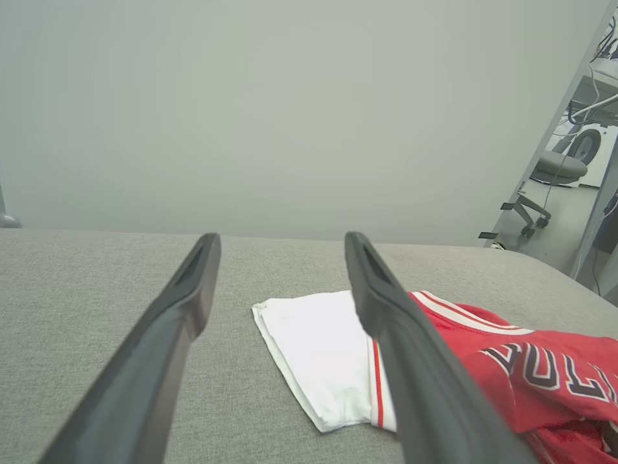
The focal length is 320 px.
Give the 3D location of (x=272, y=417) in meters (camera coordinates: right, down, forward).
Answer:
(-0.026, 0.133, 0.225)

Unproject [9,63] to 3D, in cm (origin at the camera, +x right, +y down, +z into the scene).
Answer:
(-48.0, -27.3, 42.4)

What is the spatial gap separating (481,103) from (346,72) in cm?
32.6

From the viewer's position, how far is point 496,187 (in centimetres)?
86.0

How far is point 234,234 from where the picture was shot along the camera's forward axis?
710 millimetres

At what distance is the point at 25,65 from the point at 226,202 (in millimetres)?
417

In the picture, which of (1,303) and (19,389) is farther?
(1,303)

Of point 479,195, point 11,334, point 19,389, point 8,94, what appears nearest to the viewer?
point 19,389

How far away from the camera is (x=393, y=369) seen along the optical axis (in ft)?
0.240

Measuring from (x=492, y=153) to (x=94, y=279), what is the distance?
86.1 centimetres

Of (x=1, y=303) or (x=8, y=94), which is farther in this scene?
(x=8, y=94)

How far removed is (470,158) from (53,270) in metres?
0.842

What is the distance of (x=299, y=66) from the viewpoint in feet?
1.856

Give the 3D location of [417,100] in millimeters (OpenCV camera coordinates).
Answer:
(223, -274, 671)

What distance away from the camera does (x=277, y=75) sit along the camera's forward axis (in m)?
0.563

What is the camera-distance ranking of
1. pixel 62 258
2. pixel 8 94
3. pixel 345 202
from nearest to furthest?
pixel 62 258, pixel 8 94, pixel 345 202

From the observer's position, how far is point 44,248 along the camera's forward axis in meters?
0.318

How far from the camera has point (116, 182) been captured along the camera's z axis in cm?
57.3

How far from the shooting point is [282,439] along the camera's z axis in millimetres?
215

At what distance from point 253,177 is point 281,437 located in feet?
1.692

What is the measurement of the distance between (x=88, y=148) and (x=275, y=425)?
1.867ft

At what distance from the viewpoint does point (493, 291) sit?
475mm
